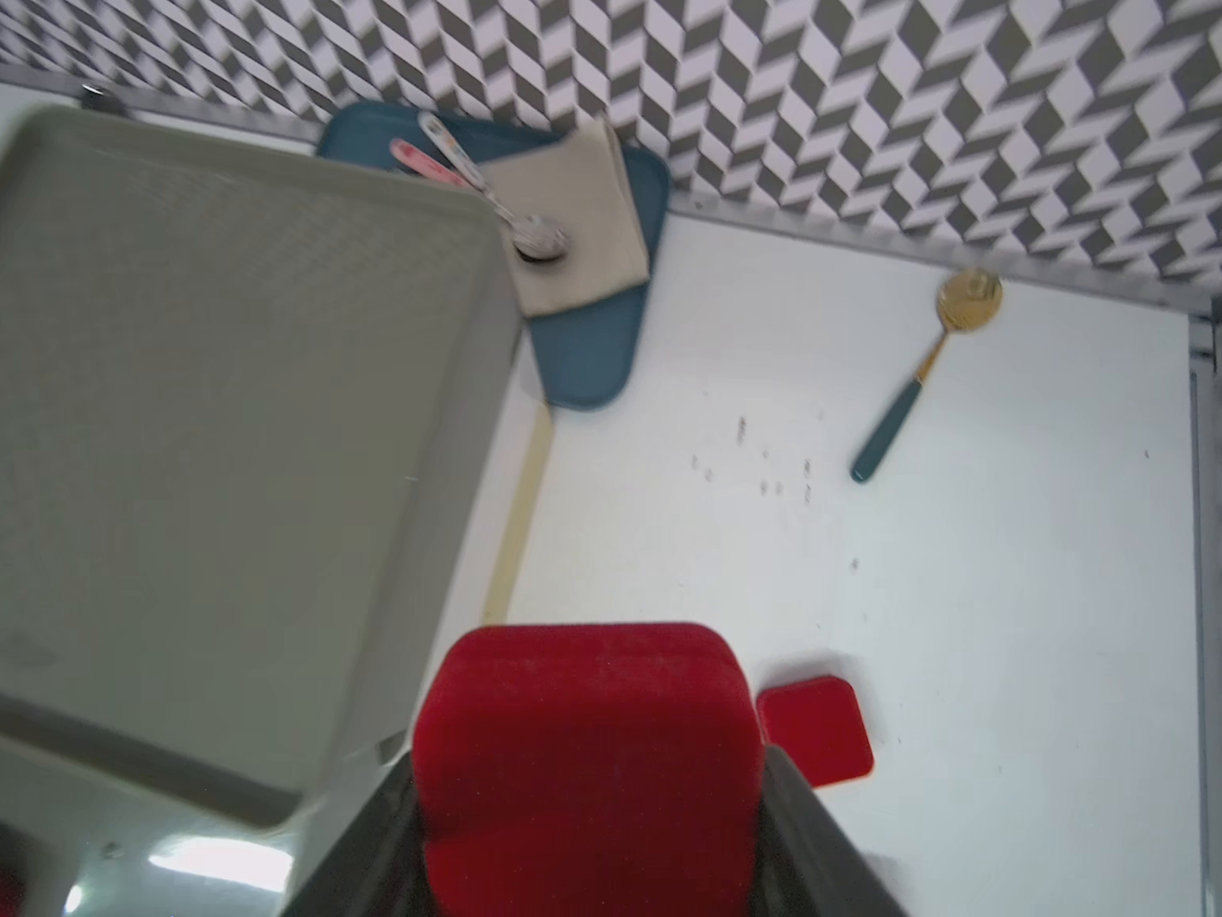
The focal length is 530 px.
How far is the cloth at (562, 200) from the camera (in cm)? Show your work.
True span ≈ 12.7 cm
Opposite edges: (547, 146), (591, 302)
Apparent span = sqrt((591 - 547)^2 + (302 - 146)^2) = 162 px
Distance = focal length * true span / apparent span = 530 * 12.7 / 162 = 41.5 cm
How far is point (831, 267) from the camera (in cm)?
42.4
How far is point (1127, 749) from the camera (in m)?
0.331
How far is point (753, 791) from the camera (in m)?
0.078
